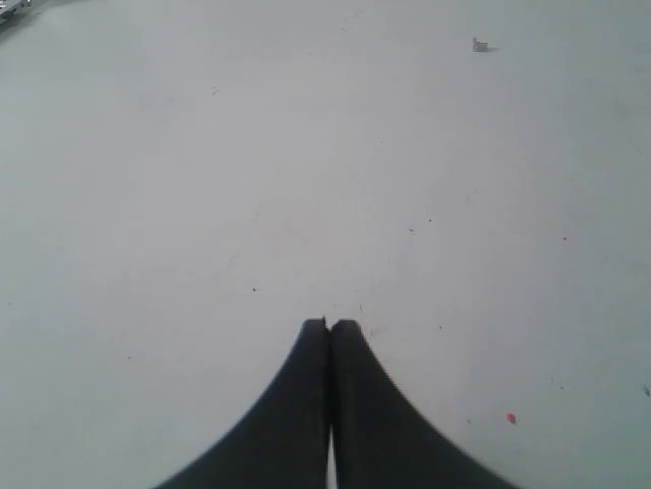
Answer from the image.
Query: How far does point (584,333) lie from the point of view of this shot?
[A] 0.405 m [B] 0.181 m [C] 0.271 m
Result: C
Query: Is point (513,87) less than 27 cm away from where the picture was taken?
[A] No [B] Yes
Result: A
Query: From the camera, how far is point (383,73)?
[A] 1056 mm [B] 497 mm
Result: B
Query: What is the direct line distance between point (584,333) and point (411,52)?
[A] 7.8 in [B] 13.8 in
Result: B
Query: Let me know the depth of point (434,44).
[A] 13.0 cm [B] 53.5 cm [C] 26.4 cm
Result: B
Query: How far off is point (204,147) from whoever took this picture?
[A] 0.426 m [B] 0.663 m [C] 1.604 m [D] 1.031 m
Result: A
